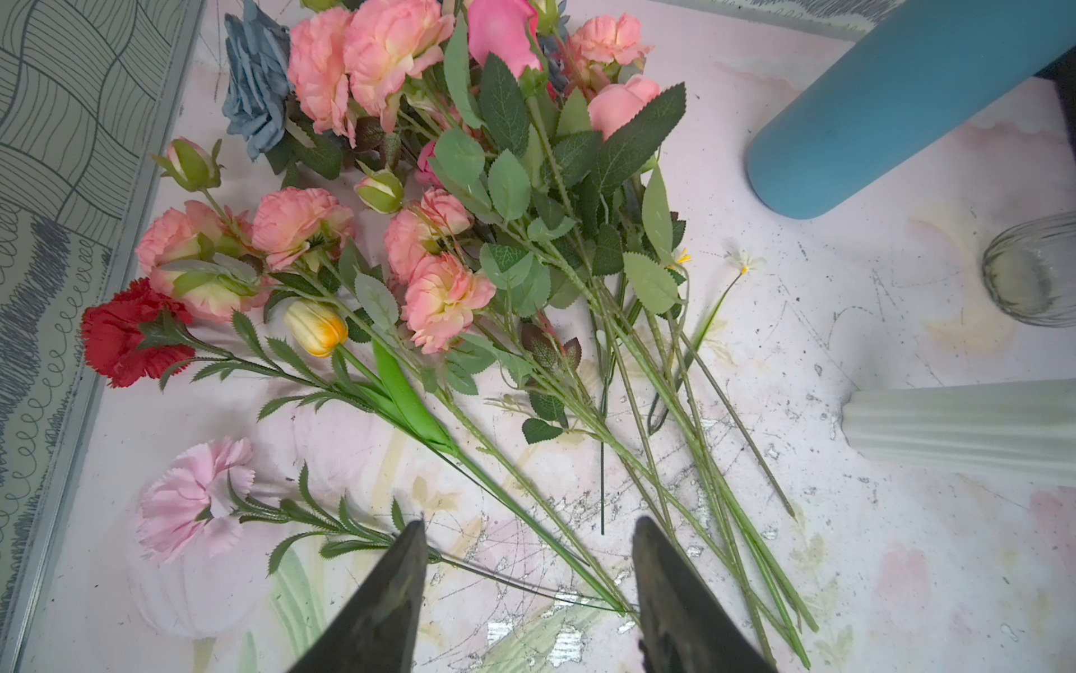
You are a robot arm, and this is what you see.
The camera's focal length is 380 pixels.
Give me the signed offset of the yellow bud from the camera along each of the axes x right, y down, z forward, in cm. Answer: (-15.3, 0.0, 26.9)
